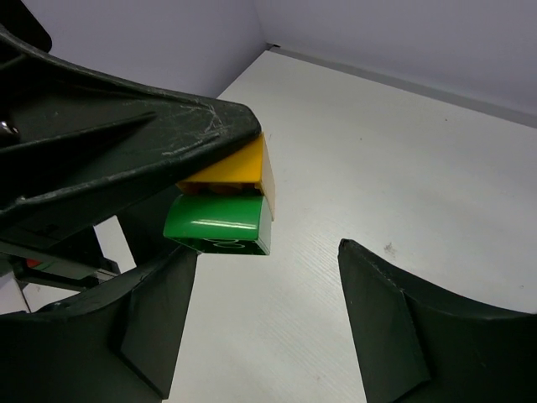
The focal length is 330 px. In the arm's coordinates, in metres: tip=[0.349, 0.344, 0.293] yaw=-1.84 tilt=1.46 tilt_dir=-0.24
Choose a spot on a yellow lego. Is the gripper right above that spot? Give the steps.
Yellow lego: at (245, 171)
Where the gripper would land: (265, 246)
Gap right in the picture ≈ 0.010 m (as if seen from straight overhead; perspective puts the point's pixel left of the landing spot)
Gap up in the picture ≈ 0.002 m
Picture right, in the arm's axes = (cos(yaw), sin(yaw)) = (cos(-1.84), sin(-1.84)) = (-0.266, -0.964)
Picture up, in the arm's axes = (-sin(yaw), cos(yaw)) = (0.964, -0.266)
Move = gap right * picture right + gap up * picture up = 0.010 * (-0.266, -0.964) + 0.002 * (0.964, -0.266) = (-0.001, -0.010) m
Goal = tip + move = (0.349, 0.344) + (-0.001, -0.010) = (0.348, 0.334) m
Length of the move = sqrt((-0.001)^2 + (-0.010)^2) = 0.010 m
Lined up (within 0.02 m)? 0.010 < 0.02, so yes
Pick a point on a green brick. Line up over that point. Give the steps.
Green brick: at (211, 224)
Where the gripper would land: (265, 246)
Gap right in the picture ≈ -0.004 m
Gap up in the picture ≈ -0.012 m (as if seen from straight overhead; perspective puts the point's pixel above the landing spot)
Picture right, in the arm's axes = (cos(yaw), sin(yaw)) = (cos(-1.84), sin(-1.84)) = (-0.266, -0.964)
Picture up, in the arm's axes = (-sin(yaw), cos(yaw)) = (0.964, -0.266)
Move = gap right * picture right + gap up * picture up = -0.004 * (-0.266, -0.964) + (-0.012) * (0.964, -0.266) = (-0.011, 0.007) m
Goal = tip + move = (0.349, 0.344) + (-0.011, 0.007) = (0.338, 0.351) m
Length of the move = sqrt((-0.011)^2 + 0.007^2) = 0.013 m
Lined up before moving (within 0.02 m)? 0.013 < 0.02, so yes
